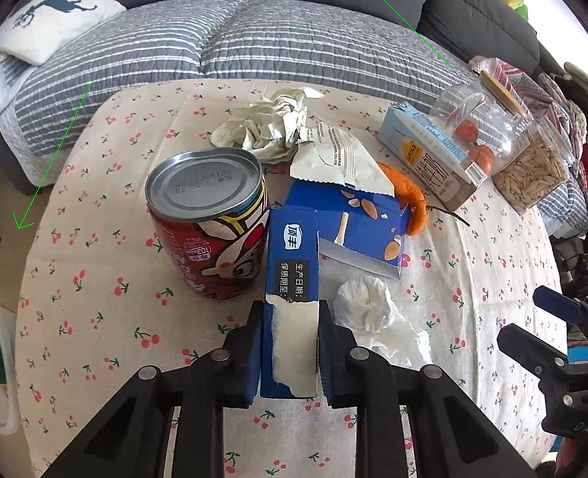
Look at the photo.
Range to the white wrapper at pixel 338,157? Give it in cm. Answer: 17.0
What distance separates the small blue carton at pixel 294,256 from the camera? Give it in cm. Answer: 11.1
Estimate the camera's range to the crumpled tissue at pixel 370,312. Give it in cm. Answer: 14.1
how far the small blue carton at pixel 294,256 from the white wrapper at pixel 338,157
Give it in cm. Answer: 9.5
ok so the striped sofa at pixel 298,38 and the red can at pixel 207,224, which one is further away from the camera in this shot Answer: striped sofa
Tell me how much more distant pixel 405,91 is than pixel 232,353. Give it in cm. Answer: 21.5
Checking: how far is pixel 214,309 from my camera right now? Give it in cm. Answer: 14.7
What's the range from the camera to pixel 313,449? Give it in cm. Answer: 11.4
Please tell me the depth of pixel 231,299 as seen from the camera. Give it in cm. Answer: 15.2
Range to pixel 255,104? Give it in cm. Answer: 18.7
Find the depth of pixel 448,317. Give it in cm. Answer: 16.7
